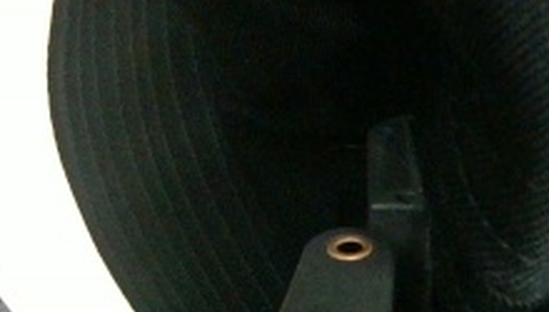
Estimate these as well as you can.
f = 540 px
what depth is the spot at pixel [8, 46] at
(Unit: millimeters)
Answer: around 420 mm
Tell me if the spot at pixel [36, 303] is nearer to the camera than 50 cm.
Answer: yes
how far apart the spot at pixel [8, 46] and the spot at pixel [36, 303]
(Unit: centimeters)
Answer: around 18.1 cm
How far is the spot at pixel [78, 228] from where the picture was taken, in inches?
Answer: around 14.9 in
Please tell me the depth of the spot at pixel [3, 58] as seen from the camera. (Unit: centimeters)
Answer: around 41.8 cm
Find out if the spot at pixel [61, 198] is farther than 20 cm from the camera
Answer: yes
